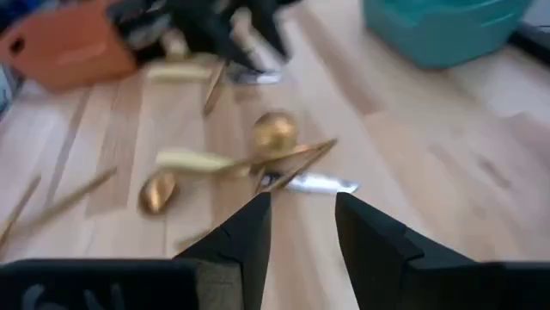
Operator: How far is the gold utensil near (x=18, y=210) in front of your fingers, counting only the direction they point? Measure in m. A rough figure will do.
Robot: It's 0.16 m.
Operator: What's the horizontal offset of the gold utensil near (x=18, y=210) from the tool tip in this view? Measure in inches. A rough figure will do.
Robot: 12 in to the left to line up with the gold utensil near (x=18, y=210).
